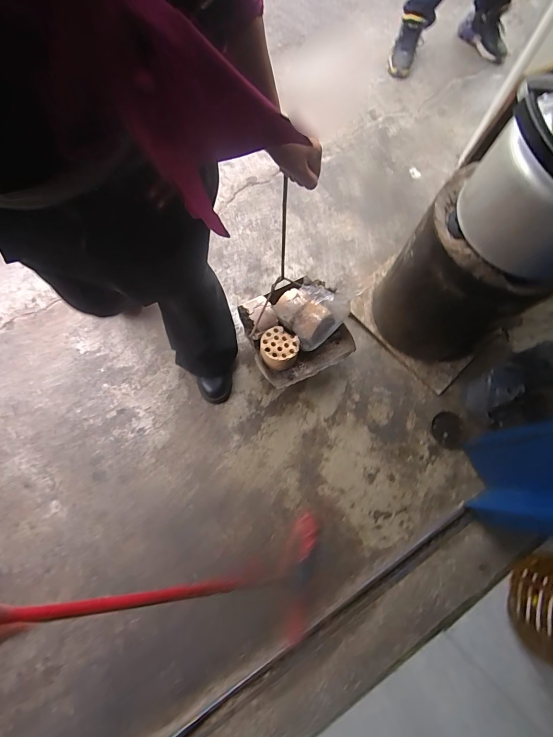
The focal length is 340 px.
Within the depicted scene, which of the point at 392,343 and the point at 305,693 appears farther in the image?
the point at 392,343

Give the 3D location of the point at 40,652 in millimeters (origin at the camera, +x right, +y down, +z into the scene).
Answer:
(-619, 746, 900)

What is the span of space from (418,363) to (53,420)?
1191 mm

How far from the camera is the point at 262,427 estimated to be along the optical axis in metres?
1.087

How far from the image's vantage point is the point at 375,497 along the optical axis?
103.6cm

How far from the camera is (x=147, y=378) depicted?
1131 millimetres

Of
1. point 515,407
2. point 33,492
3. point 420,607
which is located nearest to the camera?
point 420,607

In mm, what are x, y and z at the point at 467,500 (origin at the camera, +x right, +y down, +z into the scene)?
(578, 398, 1039)

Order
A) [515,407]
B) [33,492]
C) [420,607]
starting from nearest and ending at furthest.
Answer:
[420,607] < [33,492] < [515,407]

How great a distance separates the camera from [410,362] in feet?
3.770

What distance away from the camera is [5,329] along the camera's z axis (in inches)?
47.35

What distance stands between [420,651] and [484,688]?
163 millimetres

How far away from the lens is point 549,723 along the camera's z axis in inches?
34.41

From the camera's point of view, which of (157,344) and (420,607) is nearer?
(420,607)

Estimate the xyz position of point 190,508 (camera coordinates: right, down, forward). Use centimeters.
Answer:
(-25.2, 40.8, 99.8)

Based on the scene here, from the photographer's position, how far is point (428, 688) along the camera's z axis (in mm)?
879

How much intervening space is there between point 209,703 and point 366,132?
207.5cm

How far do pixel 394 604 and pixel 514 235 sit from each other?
957mm

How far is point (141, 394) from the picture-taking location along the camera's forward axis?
3.654ft

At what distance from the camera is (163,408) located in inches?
43.17

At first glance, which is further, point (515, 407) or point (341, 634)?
point (515, 407)

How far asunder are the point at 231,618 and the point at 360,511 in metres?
0.456

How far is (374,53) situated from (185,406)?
2.041 metres
